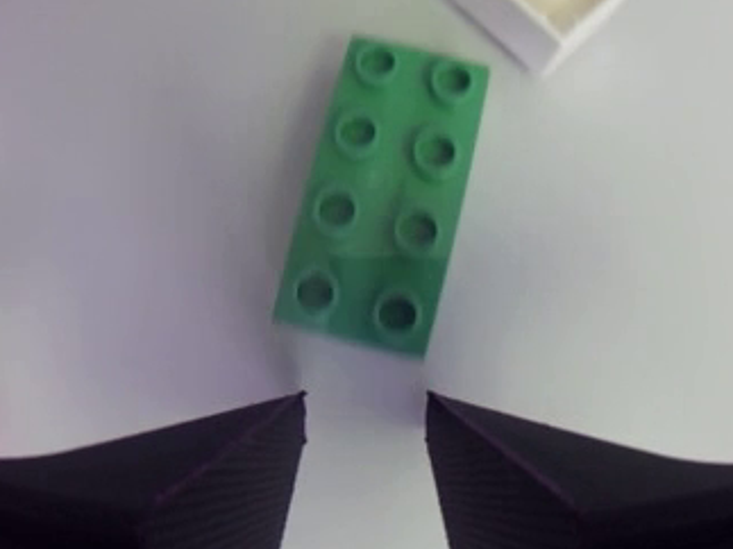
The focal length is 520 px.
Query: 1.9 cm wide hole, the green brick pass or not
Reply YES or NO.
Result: NO.
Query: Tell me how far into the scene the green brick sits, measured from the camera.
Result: Approximately 10.0 cm.
